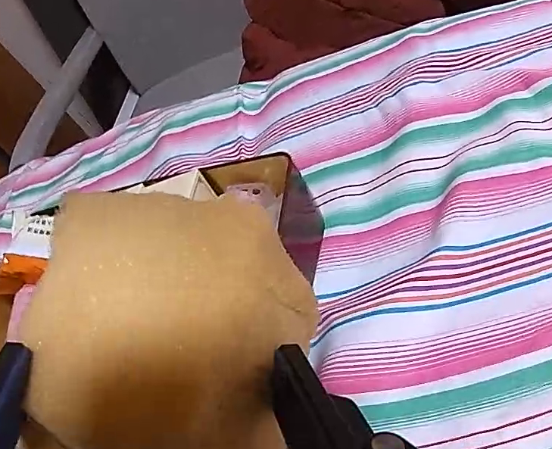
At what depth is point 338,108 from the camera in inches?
14.57

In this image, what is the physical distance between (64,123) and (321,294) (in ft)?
4.619

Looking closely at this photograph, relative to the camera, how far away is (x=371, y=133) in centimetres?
33.6

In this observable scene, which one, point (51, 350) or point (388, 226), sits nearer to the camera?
point (51, 350)

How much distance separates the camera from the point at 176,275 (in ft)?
0.356

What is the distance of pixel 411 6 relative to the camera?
0.551 meters

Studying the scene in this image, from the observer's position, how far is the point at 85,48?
91.5 cm

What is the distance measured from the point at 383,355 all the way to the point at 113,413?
16.0 centimetres

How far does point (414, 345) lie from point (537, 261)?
0.277ft

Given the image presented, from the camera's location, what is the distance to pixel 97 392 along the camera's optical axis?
9.7cm

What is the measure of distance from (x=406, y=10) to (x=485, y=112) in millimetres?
322

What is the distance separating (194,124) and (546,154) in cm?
31.2

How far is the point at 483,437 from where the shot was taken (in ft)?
0.612

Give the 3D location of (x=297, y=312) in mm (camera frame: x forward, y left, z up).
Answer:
(125, -6, -24)

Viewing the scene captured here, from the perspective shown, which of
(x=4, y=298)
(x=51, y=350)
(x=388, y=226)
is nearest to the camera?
(x=51, y=350)

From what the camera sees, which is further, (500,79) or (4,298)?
(4,298)

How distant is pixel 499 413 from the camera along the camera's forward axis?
0.190 metres

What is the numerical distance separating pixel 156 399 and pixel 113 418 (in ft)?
0.036

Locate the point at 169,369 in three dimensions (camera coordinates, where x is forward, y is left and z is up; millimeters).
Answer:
(101, 23, -33)

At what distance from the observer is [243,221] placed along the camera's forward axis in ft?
0.387

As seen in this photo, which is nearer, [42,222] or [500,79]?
[500,79]

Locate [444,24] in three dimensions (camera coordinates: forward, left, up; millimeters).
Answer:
(374, -161, 173)

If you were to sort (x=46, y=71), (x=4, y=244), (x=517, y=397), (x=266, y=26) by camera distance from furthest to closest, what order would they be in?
(x=46, y=71), (x=266, y=26), (x=4, y=244), (x=517, y=397)
